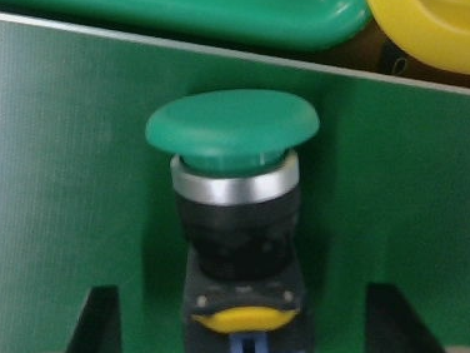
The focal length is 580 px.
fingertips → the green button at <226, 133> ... 5.7 centimetres
